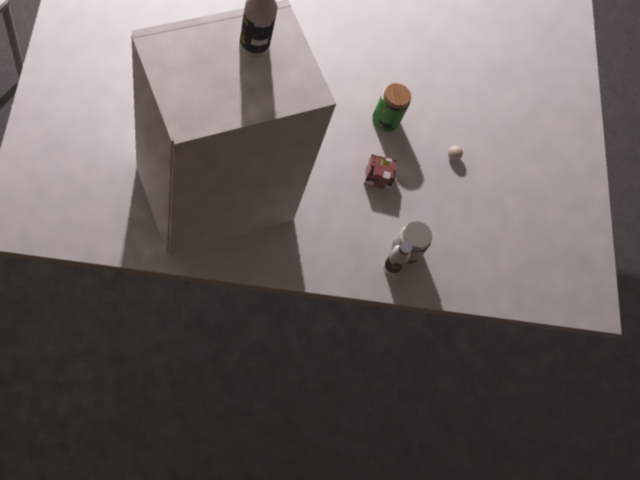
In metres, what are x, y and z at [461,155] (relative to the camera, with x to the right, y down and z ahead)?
(0.373, -0.223, 2.143)

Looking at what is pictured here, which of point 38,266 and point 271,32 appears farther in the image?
point 38,266

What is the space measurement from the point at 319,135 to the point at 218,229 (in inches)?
15.10

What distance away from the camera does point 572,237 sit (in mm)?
2142

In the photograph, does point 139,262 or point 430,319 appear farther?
point 430,319

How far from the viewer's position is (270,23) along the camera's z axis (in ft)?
4.821

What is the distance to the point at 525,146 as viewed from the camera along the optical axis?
87.87 inches

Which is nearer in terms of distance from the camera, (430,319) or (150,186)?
(150,186)

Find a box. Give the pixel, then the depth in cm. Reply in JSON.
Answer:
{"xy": [380, 172], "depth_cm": 204.9}

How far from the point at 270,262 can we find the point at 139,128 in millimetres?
446

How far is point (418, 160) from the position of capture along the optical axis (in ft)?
7.051

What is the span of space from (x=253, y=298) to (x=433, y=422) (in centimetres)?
75.1

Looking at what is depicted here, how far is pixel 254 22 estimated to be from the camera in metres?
1.461

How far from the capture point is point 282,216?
6.437 feet

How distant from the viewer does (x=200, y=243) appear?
1.918 m

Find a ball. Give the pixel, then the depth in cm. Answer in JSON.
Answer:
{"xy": [455, 153], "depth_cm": 213.7}

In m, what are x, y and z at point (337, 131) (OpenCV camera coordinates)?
(0.045, -0.286, 2.139)

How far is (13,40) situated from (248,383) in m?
1.417

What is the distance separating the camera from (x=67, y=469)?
2.499 metres
